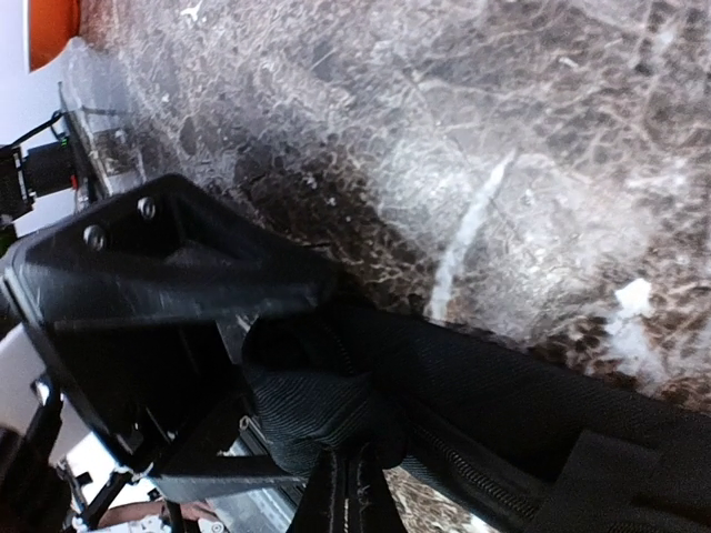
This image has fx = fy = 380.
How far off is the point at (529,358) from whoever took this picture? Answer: ~0.066 meters
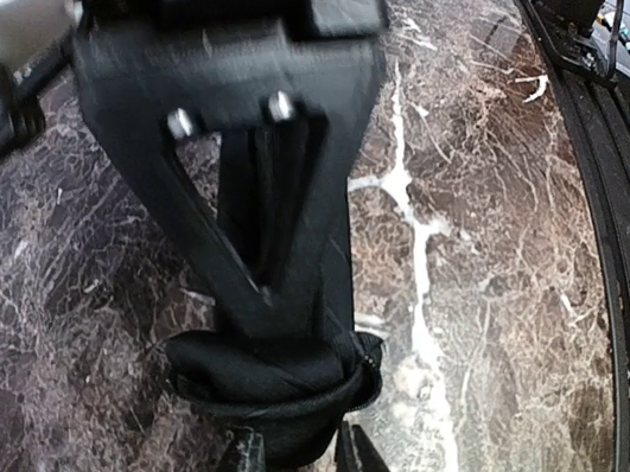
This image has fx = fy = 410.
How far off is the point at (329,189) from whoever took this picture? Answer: ~0.097 meters
